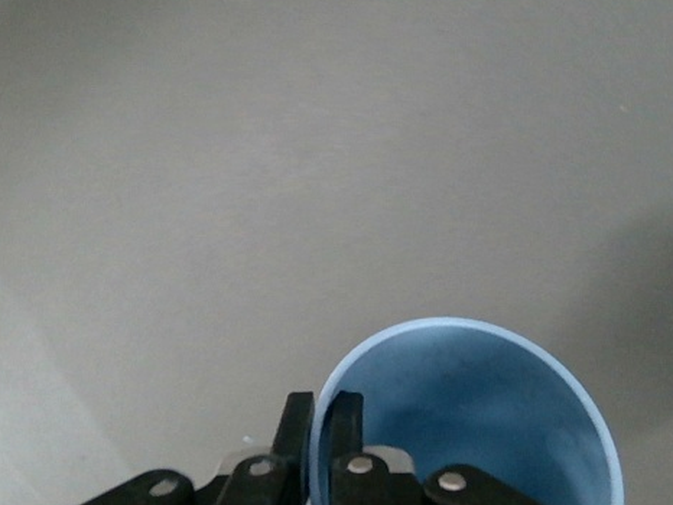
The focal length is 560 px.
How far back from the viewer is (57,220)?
0.447 m

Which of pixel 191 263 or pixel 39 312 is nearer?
pixel 191 263

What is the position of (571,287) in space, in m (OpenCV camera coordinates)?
(0.128, 0.019, 0.300)

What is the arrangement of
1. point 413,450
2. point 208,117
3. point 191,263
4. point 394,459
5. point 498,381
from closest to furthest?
point 394,459, point 498,381, point 413,450, point 208,117, point 191,263

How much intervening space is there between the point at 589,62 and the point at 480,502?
0.236 metres

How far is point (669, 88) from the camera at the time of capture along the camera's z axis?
256mm

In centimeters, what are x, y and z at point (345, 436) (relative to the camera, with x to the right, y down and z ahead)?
(0.2, 4.4, 13.6)

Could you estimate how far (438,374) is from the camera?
7.09 inches

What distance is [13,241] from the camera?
18.69 inches

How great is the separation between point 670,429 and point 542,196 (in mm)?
147

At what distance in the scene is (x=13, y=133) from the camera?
44.1cm

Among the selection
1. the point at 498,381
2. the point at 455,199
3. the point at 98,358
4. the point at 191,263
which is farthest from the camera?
the point at 98,358

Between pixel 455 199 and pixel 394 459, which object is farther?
pixel 455 199

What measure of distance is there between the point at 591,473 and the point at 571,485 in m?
0.012

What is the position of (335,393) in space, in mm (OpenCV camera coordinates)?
(0, 39, 158)

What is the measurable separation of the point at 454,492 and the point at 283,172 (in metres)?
0.271

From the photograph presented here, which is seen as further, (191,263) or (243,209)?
(191,263)

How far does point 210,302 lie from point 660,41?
318 millimetres

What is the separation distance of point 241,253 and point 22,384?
28.9 centimetres

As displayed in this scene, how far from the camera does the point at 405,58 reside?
303 millimetres

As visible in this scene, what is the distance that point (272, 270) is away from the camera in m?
0.378

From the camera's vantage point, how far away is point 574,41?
0.267 m

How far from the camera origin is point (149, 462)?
0.481m
